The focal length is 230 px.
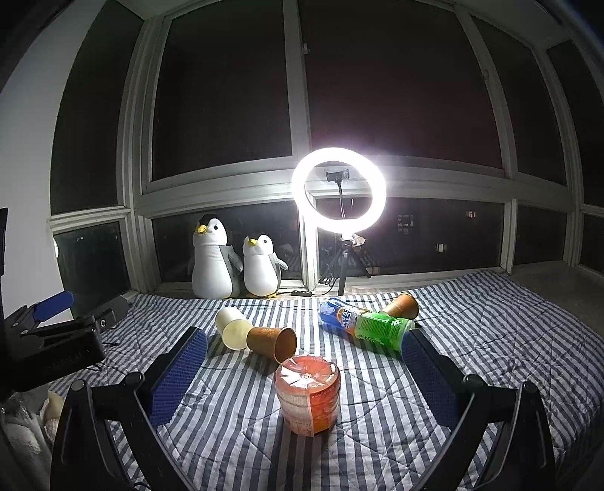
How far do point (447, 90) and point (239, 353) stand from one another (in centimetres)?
118.9

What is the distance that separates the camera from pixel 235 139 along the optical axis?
737 millimetres

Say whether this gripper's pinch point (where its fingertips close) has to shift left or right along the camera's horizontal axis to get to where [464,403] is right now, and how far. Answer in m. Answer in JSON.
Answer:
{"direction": "right", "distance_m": 0.055}

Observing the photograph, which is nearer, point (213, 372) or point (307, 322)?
point (213, 372)

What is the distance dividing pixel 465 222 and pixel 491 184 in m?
0.204

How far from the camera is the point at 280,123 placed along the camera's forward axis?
71.3cm

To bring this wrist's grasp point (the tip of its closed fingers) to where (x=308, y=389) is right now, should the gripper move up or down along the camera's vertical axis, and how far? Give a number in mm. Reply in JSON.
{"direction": "down", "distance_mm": 111}

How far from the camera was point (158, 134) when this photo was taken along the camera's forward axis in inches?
29.06

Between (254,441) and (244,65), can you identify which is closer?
(254,441)

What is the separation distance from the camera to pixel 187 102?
0.700 m

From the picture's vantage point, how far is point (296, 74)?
0.643 m

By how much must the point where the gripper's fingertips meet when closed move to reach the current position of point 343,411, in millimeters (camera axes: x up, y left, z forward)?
(-194, -63, 174)

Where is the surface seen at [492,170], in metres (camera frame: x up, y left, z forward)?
(0.390, -0.809, 0.689)

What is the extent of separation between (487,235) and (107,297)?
1.644 metres

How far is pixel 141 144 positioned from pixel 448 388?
1.139 meters

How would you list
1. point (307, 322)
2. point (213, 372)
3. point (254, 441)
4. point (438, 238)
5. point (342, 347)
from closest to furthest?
point (254, 441) < point (213, 372) < point (342, 347) < point (307, 322) < point (438, 238)

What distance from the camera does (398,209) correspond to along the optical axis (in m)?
0.799

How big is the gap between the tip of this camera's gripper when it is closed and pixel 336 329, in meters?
0.443

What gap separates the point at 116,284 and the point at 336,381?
0.975 metres

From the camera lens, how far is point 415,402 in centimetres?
29.1

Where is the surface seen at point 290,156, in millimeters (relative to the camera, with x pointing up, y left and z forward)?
(350, 41, 721)

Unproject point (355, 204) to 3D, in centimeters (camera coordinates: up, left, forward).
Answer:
(19.4, -18.0, 76.3)

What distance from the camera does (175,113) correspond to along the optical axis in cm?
71.3

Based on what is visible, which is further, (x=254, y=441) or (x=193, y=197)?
(x=193, y=197)

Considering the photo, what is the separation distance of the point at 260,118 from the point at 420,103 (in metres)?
0.619

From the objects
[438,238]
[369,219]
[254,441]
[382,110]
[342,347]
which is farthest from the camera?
[438,238]

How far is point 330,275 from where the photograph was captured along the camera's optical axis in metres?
0.856
